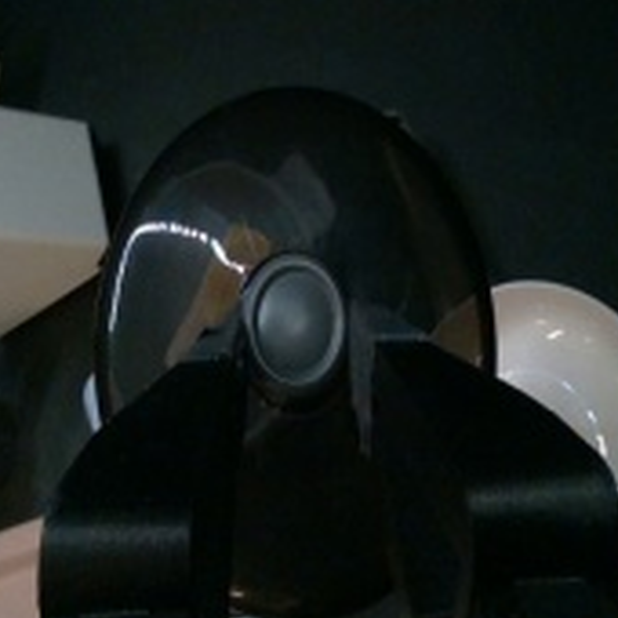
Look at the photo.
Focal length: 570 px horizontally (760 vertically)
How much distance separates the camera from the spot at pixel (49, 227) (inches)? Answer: 14.2
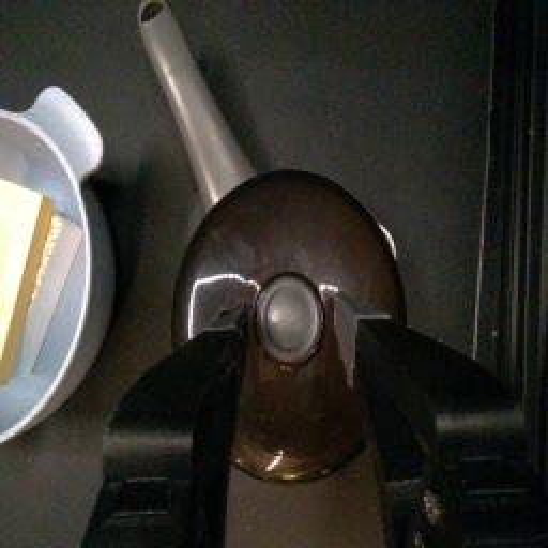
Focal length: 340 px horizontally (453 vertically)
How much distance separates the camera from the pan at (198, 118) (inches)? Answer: 8.0
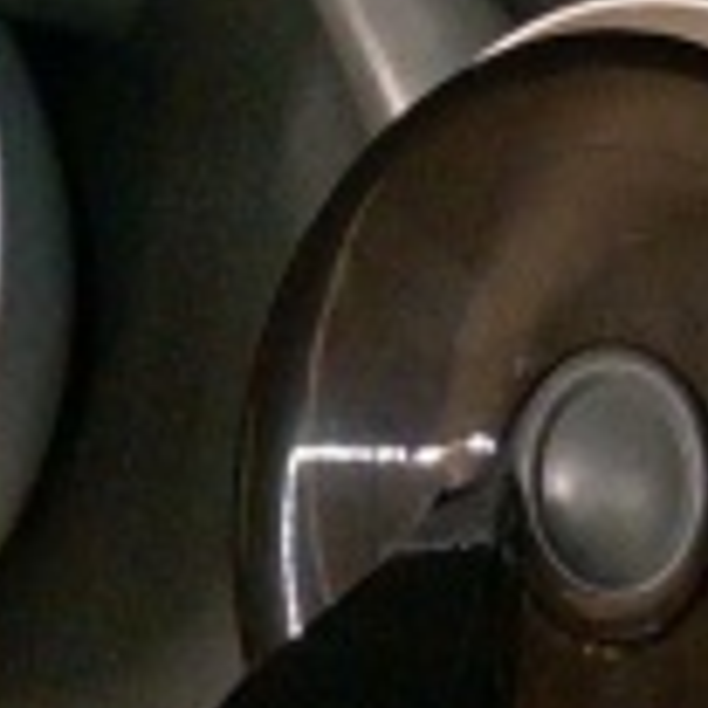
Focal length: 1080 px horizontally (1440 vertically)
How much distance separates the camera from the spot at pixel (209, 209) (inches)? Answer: 10.3
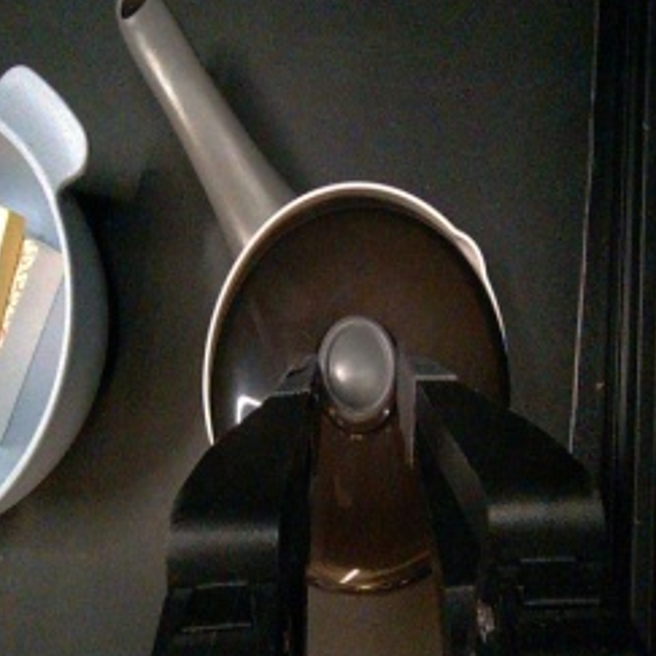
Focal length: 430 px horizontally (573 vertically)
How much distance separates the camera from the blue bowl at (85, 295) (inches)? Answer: 7.1
